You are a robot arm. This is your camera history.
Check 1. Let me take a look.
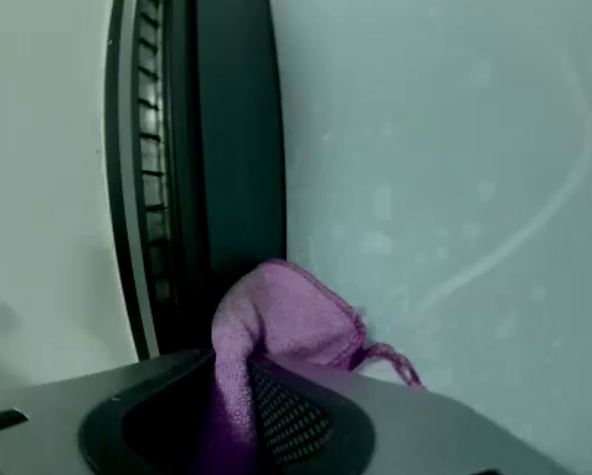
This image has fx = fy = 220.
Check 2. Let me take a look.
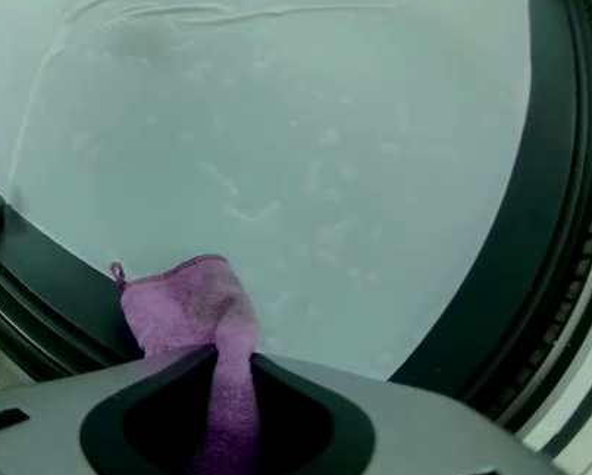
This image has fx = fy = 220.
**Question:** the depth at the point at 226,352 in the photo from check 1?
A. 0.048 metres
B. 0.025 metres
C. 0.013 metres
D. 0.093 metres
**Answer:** D.

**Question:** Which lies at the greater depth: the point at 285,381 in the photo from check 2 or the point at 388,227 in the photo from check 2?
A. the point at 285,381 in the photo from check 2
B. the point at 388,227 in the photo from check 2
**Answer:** B.

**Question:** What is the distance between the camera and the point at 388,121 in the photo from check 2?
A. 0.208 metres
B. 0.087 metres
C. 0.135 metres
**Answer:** C.

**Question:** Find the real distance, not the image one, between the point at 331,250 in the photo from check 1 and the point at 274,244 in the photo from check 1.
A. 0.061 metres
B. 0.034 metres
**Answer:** B.

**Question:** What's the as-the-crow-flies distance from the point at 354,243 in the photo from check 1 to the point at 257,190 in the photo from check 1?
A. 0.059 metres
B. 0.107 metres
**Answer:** A.

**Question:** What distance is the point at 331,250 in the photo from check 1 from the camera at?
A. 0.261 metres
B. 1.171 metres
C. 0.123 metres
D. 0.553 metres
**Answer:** C.

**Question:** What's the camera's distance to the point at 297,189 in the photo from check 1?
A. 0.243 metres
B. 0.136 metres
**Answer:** B.

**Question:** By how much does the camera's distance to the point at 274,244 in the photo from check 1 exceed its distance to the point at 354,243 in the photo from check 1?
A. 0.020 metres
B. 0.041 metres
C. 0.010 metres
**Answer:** A.

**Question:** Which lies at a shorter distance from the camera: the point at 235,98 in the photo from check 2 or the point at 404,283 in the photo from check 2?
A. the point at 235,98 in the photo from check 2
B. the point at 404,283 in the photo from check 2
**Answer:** A.

